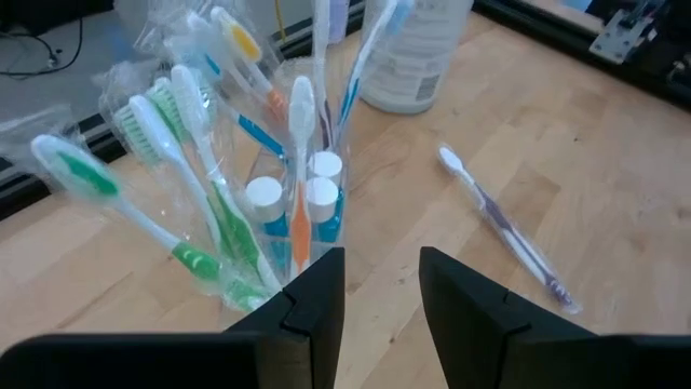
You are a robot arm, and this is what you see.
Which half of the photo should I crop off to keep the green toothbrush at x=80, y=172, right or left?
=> Right
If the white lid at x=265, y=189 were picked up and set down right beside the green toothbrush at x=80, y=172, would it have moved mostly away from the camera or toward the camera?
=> Toward the camera
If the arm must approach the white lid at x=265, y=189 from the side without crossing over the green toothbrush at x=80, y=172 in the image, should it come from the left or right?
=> Right
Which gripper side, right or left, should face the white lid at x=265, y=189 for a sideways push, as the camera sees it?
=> Left
